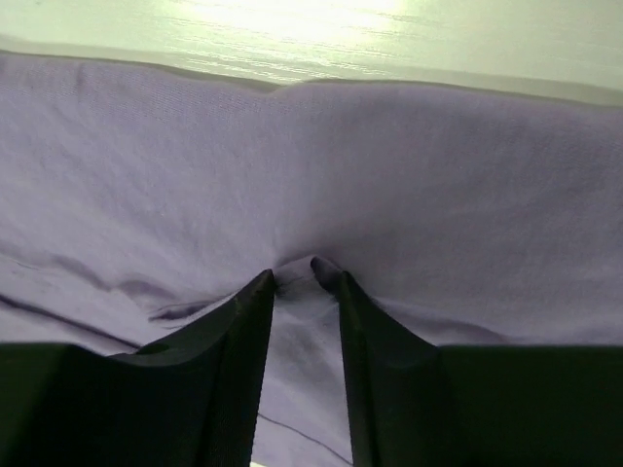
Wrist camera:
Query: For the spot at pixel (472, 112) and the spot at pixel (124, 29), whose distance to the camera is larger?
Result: Farther: the spot at pixel (124, 29)
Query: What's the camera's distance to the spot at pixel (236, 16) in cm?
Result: It's about 11.1 cm away.
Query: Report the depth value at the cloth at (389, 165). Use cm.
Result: 11.6 cm, roughly.
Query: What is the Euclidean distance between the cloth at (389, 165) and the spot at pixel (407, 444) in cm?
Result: Somewhere around 8.3 cm.
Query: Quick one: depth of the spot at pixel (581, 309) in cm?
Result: About 12.0 cm from the camera.
